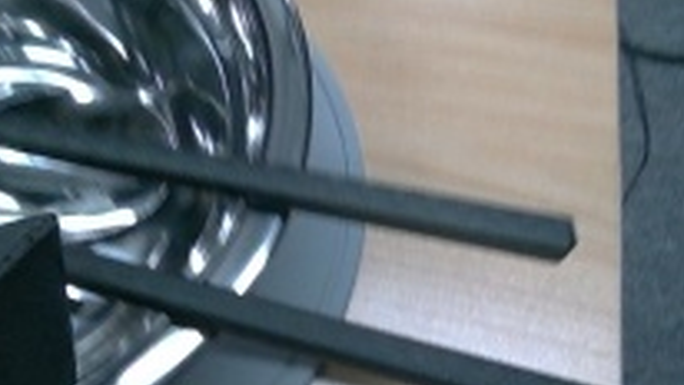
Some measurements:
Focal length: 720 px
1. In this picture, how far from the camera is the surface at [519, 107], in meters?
0.19
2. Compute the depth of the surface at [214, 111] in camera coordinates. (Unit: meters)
0.15
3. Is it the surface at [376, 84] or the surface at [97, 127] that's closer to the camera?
surface at [97, 127]
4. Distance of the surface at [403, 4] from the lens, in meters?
0.20
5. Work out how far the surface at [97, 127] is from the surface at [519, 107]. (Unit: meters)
0.10
